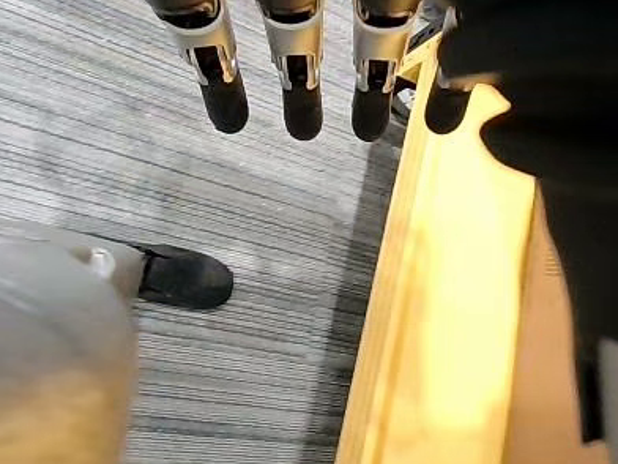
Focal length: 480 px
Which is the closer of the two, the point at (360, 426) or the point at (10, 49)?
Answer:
point at (360, 426)
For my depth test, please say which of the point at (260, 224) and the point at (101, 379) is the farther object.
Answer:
point at (260, 224)
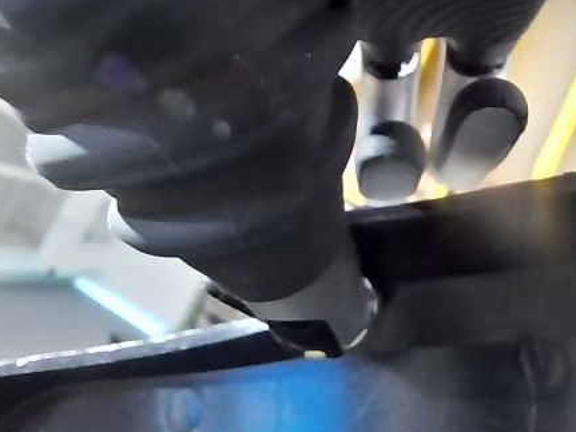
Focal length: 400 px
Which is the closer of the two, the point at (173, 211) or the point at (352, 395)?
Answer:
point at (173, 211)
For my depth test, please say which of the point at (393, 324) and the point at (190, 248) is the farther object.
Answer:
point at (393, 324)
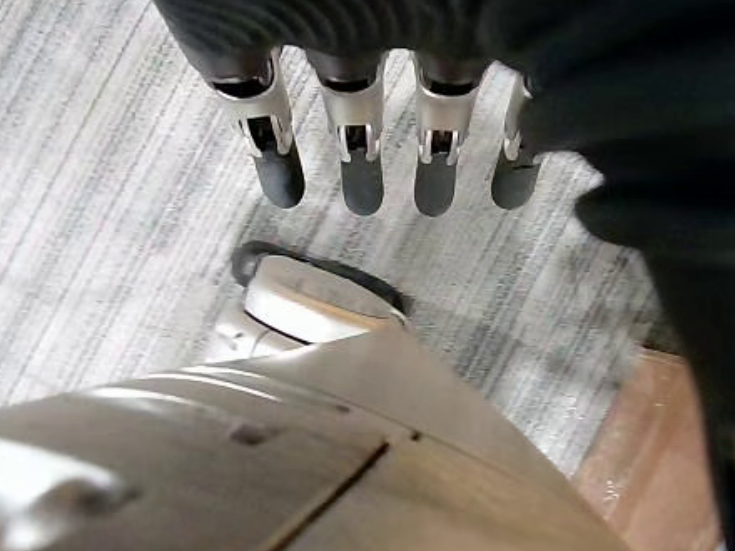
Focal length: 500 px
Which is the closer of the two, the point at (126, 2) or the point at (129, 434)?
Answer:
point at (129, 434)
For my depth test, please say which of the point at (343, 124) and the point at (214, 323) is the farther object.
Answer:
point at (214, 323)
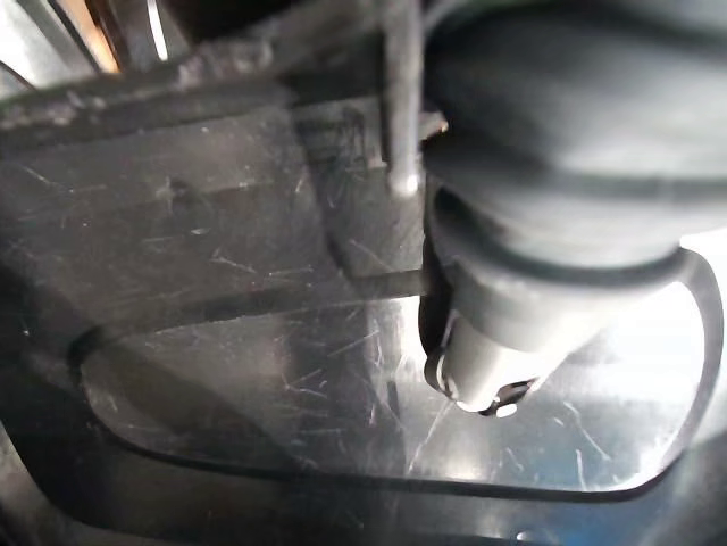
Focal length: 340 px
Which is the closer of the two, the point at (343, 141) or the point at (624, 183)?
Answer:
point at (624, 183)
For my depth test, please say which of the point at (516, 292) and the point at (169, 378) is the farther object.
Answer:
point at (169, 378)
